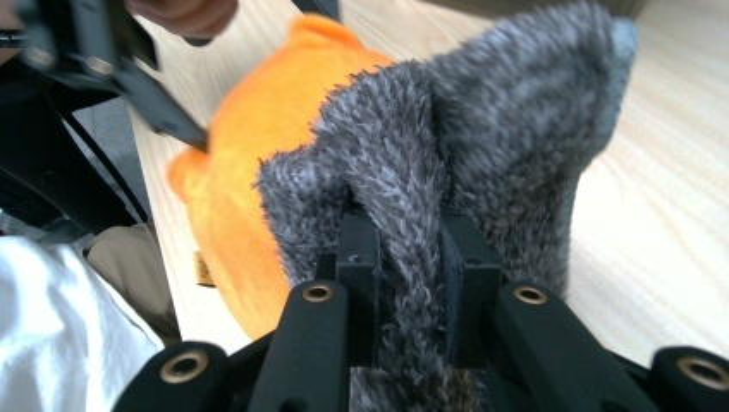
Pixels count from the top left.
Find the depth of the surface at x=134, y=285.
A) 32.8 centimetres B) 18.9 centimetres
A
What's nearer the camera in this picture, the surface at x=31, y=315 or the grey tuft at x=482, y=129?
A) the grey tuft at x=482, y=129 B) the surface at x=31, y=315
A
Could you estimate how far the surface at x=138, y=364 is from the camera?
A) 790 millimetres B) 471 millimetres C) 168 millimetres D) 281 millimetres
D
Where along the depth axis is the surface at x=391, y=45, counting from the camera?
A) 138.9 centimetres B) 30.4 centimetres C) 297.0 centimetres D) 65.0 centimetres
B
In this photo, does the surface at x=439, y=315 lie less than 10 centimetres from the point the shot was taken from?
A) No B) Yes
B
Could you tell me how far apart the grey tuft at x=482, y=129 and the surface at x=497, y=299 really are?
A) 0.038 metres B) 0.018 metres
A
